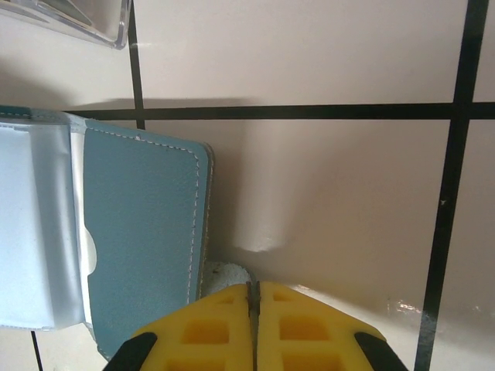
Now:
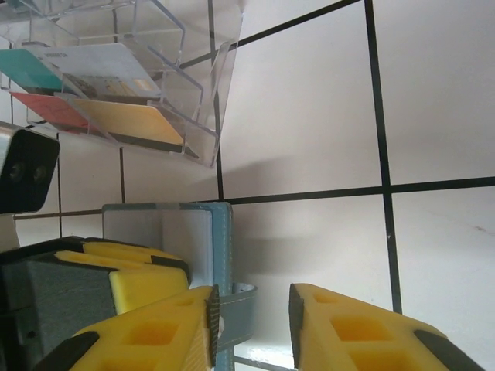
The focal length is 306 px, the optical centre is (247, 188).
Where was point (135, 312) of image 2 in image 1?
on the gripper
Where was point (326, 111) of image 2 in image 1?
out of view
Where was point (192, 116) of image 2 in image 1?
out of view
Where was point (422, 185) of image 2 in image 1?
out of view
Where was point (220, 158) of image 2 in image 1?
[134, 29]
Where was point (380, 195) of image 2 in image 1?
[446, 123]
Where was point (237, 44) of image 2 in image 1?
out of view
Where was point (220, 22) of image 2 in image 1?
out of view
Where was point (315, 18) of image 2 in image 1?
out of view
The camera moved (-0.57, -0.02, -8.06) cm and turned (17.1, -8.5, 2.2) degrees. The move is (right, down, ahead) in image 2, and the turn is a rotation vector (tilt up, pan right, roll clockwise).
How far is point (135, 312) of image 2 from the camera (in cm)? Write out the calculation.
In image 1: it moves with the camera, so can't triangulate
Estimated depth ≈ 7.2 cm
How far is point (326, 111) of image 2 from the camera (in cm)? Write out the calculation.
In image 1: out of view, so can't triangulate
Estimated depth ≈ 16.4 cm
